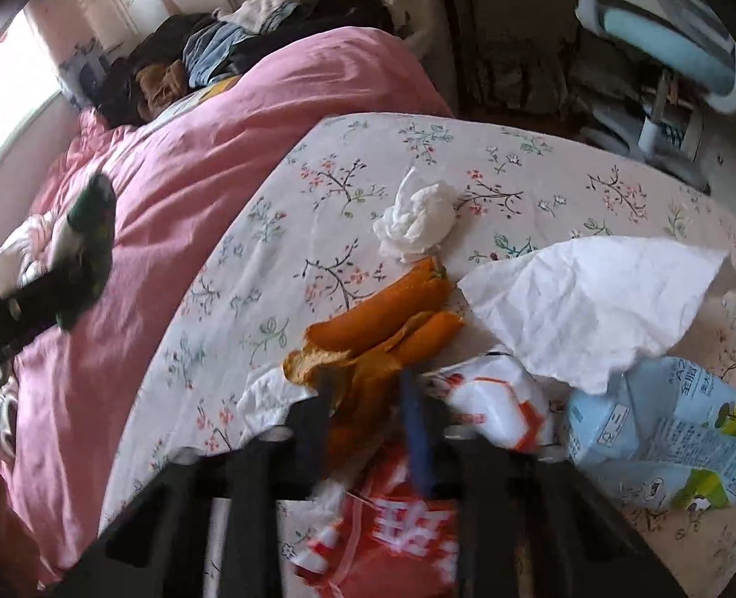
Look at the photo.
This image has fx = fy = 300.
<question>Camera-to-surface at 490,267 range?</question>
<answer>135 mm</answer>
<question>The surface at 239,404 is how far from the camera?</question>
<answer>144 mm</answer>
<question>Compared with the surface at 163,155, is the surface at 217,366 farther from the camera? True or false?</question>
<answer>False</answer>
<question>How far is the surface at 489,232 from where the picture was taken?</question>
<answer>157 mm</answer>
<question>So is the surface at 592,229 further from the camera than 70 mm, would you say? True or false?</question>
<answer>True</answer>
